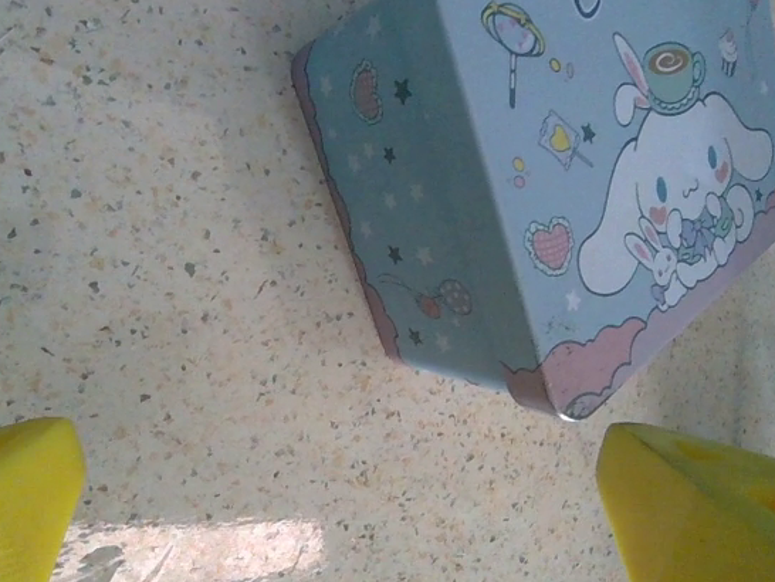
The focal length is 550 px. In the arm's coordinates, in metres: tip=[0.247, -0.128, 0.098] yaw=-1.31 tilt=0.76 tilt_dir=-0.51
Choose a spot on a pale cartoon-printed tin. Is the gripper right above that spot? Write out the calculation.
Pale cartoon-printed tin: pixel (547, 122)
Where the gripper would land: (179, 369)
Gap right in the picture ≈ 0.071 m
Gap up in the picture ≈ 0.068 m
Picture right, in the arm's axes = (cos(yaw), sin(yaw)) = (cos(-1.31), sin(-1.31)) = (0.258, -0.966)
Picture up, in the arm's axes = (-sin(yaw), cos(yaw)) = (0.966, 0.258)
Move = gap right × picture right + gap up × picture up = 0.071 × (0.258, -0.966) + 0.068 × (0.966, 0.258) = (0.084, -0.051) m
Target = tip + move = (0.247, -0.128) + (0.084, -0.051) = (0.331, -0.179) m
Length of the move = √(0.084² + (-0.051)²) = 0.098 m
Lined up (within 0.02 m)? 0.098 ≥ 0.02, so no
